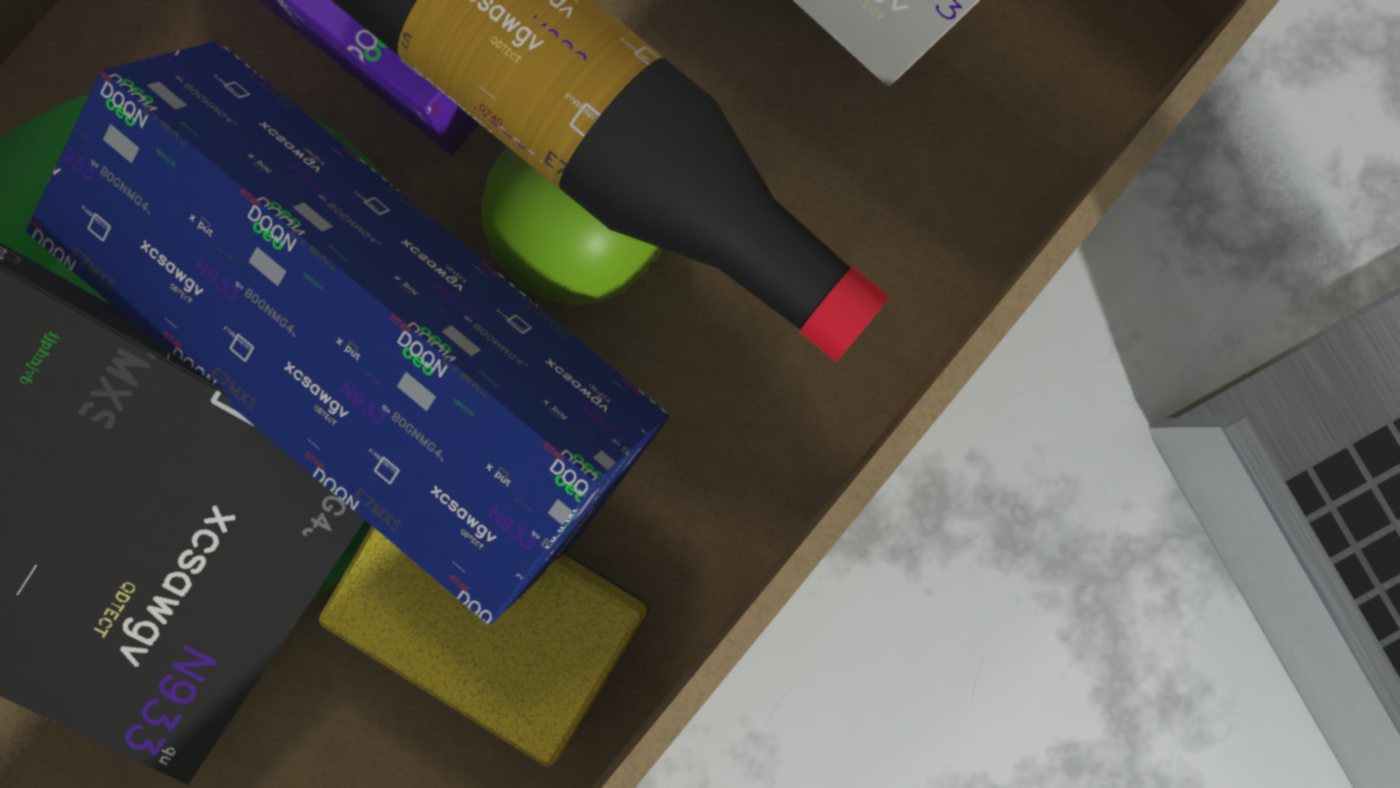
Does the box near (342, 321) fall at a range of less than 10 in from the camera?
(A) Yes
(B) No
(B) No

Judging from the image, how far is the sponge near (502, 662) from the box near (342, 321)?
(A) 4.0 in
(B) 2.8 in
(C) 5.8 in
(C) 5.8 in

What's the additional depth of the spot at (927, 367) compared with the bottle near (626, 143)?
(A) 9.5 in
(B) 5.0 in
(B) 5.0 in

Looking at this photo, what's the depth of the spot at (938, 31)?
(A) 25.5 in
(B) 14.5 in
(A) 25.5 in

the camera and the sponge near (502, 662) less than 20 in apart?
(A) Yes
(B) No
(B) No

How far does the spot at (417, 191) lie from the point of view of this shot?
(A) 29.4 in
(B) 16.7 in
(A) 29.4 in

